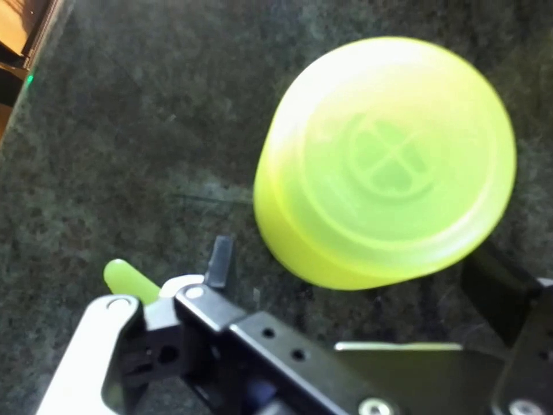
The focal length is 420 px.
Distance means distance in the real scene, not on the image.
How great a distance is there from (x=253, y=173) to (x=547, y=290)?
111 millimetres

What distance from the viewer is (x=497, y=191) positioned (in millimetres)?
94

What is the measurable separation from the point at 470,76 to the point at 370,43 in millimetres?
24

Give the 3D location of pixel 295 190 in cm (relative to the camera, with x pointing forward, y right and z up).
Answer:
(9.5, 0.4, 0.4)

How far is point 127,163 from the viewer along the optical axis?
0.181 m

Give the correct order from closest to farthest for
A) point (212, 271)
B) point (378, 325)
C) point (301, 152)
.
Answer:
point (301, 152) < point (212, 271) < point (378, 325)

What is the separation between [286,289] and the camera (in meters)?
0.173

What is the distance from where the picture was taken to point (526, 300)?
12.5 centimetres

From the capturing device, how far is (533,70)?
0.595ft

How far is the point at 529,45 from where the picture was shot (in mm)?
183

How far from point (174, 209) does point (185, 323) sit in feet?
0.255

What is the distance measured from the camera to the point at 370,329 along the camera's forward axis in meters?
0.171

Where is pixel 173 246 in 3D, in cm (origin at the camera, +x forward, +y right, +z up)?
(17.6, -4.3, -1.6)

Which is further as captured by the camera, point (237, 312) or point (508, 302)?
point (508, 302)

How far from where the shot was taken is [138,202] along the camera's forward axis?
0.586 ft

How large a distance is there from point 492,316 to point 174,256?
0.120m

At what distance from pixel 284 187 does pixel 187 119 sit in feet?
0.329

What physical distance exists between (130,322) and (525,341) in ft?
0.288

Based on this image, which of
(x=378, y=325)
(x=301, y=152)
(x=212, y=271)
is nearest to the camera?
(x=301, y=152)

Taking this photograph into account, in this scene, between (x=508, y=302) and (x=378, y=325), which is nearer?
(x=508, y=302)

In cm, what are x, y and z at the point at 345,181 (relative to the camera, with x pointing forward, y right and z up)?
(9.3, 1.5, 0.6)

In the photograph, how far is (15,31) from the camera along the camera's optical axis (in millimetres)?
458

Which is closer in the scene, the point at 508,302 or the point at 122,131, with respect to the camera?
the point at 508,302
